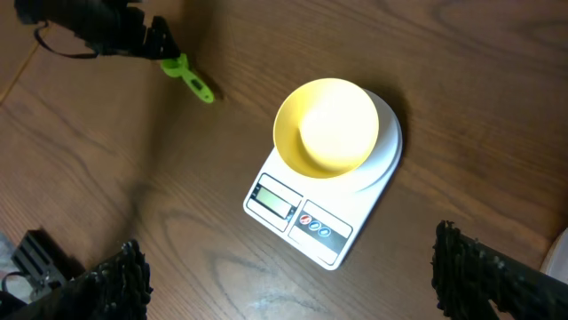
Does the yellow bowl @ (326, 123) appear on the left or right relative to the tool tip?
Right
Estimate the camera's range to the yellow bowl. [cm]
Around 36.6 centimetres
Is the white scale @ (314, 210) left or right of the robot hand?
Right
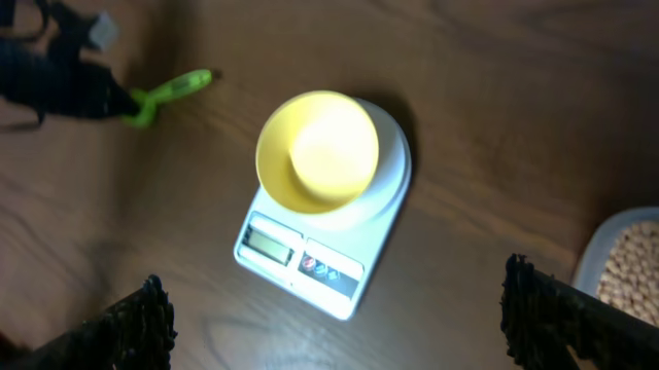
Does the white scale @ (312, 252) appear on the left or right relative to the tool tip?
Left
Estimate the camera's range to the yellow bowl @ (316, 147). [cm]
Around 35.6 centimetres
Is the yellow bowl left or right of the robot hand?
Left
